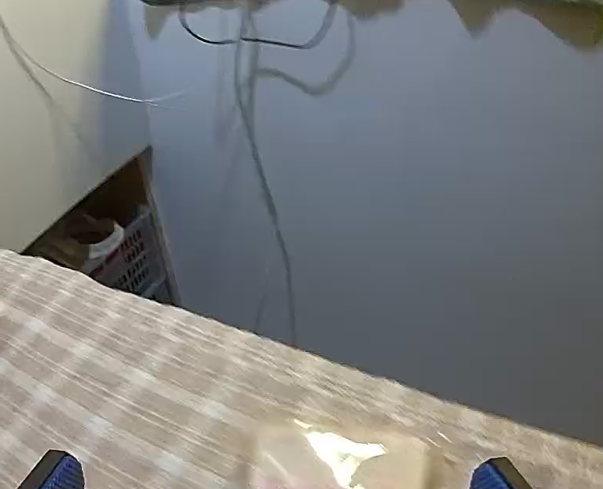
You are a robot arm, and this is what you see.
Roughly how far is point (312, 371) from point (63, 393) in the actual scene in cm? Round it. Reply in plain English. 15 centimeters or so.
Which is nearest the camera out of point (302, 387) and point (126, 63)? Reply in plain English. It's point (302, 387).
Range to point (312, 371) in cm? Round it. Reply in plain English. 26 centimeters from the camera.
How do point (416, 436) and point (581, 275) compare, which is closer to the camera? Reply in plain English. Point (416, 436) is nearer the lens.
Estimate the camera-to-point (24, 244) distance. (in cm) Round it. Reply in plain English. 58 centimeters from the camera.
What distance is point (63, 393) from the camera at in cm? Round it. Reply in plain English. 25 centimeters or so.
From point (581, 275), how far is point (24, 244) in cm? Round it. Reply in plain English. I get 75 centimeters.
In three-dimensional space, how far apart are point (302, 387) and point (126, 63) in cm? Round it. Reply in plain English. Straight line: 61 centimeters.
